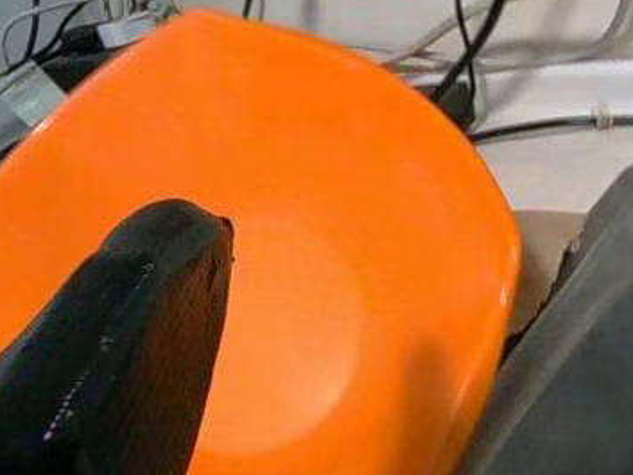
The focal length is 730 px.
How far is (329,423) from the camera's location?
237 mm

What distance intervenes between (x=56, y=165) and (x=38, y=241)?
0.093 feet

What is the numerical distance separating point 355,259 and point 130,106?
0.343 feet

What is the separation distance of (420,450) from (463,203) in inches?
2.75

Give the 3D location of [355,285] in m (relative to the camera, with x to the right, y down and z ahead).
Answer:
(0.014, 0.016, 0.242)

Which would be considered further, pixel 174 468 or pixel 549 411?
pixel 549 411

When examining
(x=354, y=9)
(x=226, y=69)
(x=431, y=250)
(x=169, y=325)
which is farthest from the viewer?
(x=354, y=9)

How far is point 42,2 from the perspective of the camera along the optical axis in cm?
80.1

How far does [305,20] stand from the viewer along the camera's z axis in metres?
0.601

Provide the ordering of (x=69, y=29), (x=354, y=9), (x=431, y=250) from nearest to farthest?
1. (x=431, y=250)
2. (x=354, y=9)
3. (x=69, y=29)

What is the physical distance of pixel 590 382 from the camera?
276 mm

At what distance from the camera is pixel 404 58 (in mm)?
511

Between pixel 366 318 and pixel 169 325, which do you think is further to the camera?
pixel 366 318

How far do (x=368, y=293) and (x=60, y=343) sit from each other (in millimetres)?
176

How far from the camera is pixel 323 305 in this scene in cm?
24.8

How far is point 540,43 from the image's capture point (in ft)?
1.509

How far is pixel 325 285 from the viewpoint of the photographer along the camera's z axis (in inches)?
9.77

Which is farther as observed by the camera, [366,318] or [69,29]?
[69,29]

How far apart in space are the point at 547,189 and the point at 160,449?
34.9 centimetres

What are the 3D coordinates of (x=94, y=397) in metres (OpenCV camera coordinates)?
(-0.018, 0.013, 0.063)

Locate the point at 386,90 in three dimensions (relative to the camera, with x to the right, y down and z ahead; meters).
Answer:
(0.022, -0.046, 0.219)

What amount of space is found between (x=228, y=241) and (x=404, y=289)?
0.133 metres

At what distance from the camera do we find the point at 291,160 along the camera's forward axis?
0.824 feet
